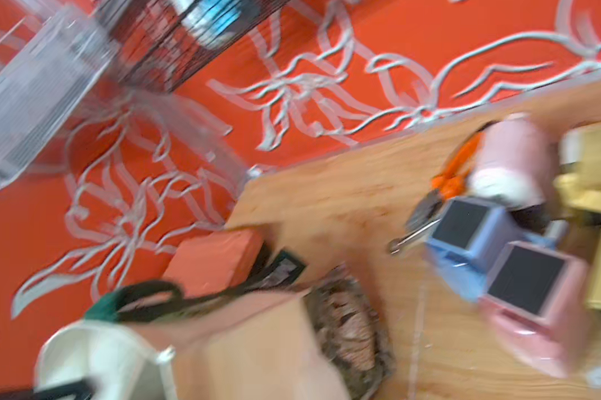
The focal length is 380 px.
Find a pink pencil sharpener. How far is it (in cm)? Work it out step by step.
Location: (533, 309)
Edges: (485, 288), (589, 325)
Span in the image = sqrt((589 - 485)^2 + (325 - 288)^2) = 110 px
Real span ≈ 7.6 cm
Depth = focal length * real span / span in the image = 380 * 7.6 / 110 = 26.3 cm
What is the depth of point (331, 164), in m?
0.716
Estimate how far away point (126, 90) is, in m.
0.773
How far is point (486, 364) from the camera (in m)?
0.334
